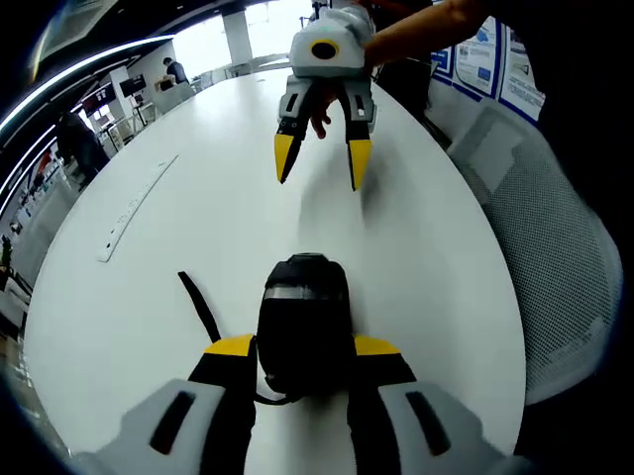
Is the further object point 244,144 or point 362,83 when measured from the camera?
point 244,144

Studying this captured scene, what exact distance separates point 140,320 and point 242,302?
0.447ft

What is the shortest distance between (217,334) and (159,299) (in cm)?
9.2

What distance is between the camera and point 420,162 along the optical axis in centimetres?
29.6

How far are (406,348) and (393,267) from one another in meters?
0.079

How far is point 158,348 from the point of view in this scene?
14.8cm

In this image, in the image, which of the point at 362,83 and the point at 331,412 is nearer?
the point at 331,412

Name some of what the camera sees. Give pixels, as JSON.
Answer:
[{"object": "mesh chair", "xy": [556, 267]}]

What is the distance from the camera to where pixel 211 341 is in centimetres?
15.6

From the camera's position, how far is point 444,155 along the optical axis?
12.27 inches

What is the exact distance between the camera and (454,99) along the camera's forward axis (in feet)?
4.488

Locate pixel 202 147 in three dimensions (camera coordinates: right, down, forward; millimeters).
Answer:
(-251, -219, 407)

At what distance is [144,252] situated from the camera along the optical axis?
0.227 meters

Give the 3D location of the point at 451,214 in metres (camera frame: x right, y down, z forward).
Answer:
(0.182, -0.035, 0.223)

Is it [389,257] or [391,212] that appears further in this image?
[391,212]

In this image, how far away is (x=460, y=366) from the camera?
12.1 centimetres

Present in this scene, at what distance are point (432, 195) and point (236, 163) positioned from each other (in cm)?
31.7

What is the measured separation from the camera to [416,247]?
199 mm
